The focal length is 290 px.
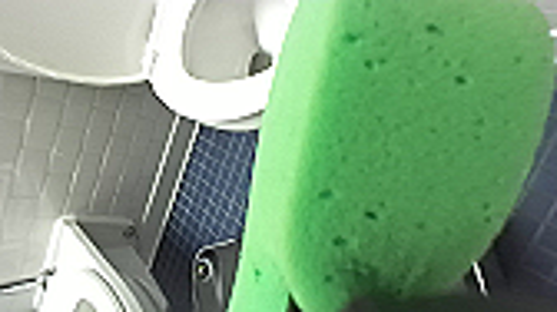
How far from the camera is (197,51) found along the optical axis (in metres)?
0.70

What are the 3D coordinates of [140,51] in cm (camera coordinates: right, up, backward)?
(-32.3, 26.7, -71.9)

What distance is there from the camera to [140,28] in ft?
2.35

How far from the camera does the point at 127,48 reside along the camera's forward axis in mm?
704

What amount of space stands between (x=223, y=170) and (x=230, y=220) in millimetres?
194

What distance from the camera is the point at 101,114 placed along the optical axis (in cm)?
97.8

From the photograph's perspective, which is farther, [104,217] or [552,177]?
[104,217]

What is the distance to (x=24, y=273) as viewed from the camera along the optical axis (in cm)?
97.0

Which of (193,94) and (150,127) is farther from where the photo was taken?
(150,127)

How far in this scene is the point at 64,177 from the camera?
96.6cm

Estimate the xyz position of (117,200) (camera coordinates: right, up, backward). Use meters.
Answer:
(-0.598, -0.165, -1.130)

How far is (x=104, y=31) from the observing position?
2.192 feet

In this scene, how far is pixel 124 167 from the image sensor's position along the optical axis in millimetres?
1103

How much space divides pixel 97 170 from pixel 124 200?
0.566 feet

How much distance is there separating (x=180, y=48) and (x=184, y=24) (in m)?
0.05

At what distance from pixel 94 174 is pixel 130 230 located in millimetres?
284

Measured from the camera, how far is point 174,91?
677 mm

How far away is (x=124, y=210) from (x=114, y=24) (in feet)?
2.46

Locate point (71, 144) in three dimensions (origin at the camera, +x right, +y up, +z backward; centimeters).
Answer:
(-65.4, 4.7, -94.5)

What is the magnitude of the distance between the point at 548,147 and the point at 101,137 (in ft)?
4.07

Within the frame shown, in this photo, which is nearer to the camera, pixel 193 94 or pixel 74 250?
pixel 193 94
